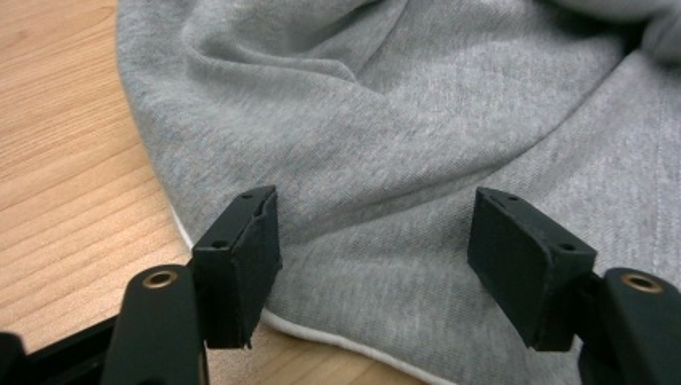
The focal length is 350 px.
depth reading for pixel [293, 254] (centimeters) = 10
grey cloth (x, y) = [386, 121]
